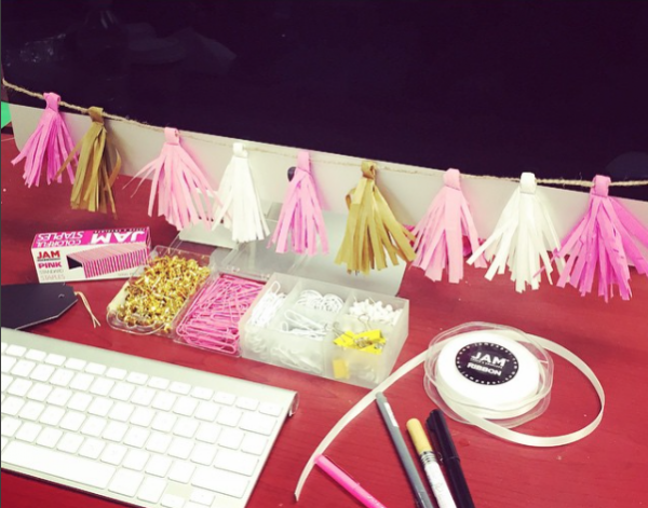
- the pink tissue paper tassel at (446,232) z-depth: 32.6 inches
- 3D distance between the gold tissue paper tassel at (372,229) and the keyboard key at (220,481): 8.8 inches
- camera range to pixel (561,108): 30.2 inches
- viewer distance to the black label on spool at (486,364): 33.2 inches
